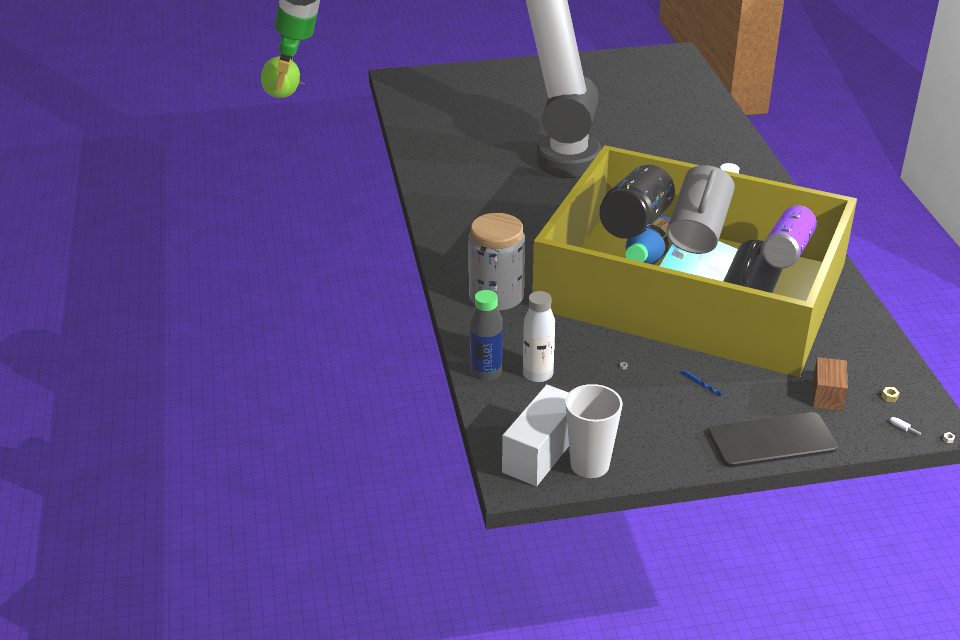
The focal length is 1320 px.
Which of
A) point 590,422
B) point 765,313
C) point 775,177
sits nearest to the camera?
point 590,422

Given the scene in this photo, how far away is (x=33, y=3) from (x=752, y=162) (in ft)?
10.10

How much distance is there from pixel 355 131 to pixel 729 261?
198.9cm

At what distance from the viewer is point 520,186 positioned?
2.23 m

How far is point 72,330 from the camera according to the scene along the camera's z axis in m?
3.03

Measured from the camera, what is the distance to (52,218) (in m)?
3.41

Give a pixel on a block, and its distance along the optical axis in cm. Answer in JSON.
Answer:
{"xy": [830, 384], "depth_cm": 175.2}

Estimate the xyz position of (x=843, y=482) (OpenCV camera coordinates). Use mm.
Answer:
(724, 324, 2626)

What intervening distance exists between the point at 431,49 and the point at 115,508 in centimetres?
211.2

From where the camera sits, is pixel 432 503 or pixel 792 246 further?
pixel 432 503

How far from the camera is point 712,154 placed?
7.603 ft

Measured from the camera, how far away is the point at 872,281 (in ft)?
10.42

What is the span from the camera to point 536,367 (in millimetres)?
1806

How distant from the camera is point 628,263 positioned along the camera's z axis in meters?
1.84

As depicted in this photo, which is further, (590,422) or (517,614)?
(517,614)

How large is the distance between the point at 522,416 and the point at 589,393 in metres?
0.09

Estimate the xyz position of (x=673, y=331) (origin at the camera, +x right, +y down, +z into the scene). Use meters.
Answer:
(0.275, 0.016, 1.873)

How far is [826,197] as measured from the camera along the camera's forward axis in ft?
6.50
